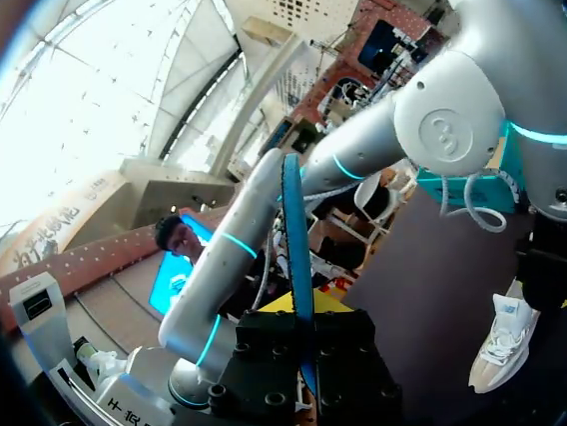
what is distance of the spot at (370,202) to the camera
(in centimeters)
Approximately 174.4 cm.
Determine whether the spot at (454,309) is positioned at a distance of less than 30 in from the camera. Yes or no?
Yes.
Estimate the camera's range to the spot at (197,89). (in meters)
The spot at (197,89) sits about 5.903 m away.
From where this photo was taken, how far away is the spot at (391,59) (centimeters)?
Somewhere near 434.7 cm.
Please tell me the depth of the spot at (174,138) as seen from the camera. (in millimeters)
I'd estimate 6279 mm.
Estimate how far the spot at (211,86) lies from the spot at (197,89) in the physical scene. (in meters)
Roughly 0.527 m.
